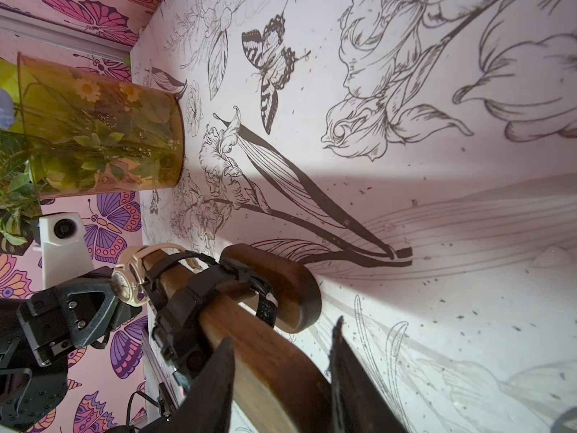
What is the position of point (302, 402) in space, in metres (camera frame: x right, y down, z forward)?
(0.004, 0.056, 0.081)

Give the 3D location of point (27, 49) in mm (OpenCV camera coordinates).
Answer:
(-555, -332, 492)

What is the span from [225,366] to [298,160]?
0.463ft

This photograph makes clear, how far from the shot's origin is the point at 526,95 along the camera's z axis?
0.317 feet

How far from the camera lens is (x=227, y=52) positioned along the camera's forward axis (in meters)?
0.248

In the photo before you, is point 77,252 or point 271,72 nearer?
point 271,72

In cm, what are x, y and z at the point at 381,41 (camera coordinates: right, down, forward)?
(5.1, -9.0, 13.5)

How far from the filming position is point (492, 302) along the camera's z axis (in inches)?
4.37

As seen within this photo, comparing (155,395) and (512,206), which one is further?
(155,395)

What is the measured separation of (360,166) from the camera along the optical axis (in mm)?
151

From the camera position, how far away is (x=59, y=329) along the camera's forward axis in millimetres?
247

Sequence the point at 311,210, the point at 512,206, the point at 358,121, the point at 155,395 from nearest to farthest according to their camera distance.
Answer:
the point at 512,206 < the point at 358,121 < the point at 311,210 < the point at 155,395

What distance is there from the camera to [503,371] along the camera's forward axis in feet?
0.364

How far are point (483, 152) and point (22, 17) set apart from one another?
79.6 centimetres

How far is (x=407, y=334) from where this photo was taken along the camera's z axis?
141 millimetres

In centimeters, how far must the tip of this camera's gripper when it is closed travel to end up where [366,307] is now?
8.1

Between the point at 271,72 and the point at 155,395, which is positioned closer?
the point at 271,72

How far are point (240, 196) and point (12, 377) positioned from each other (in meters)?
0.355

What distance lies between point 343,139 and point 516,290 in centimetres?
11.0

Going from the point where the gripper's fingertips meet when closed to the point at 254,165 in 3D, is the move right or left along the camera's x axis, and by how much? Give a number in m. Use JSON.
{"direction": "left", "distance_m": 0.031}

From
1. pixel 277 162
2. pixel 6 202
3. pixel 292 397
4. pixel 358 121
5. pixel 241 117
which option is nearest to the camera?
pixel 292 397

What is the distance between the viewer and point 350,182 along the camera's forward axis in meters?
0.157

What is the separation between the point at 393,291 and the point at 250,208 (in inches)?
5.83

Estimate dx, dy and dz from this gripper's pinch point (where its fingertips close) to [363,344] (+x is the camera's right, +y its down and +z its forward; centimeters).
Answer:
(5.1, 2.8, 6.6)

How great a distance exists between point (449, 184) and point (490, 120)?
2.9 centimetres

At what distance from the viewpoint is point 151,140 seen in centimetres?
32.9

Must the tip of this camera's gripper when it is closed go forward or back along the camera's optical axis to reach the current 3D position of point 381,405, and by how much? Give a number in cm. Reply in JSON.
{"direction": "back", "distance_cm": 3.1}
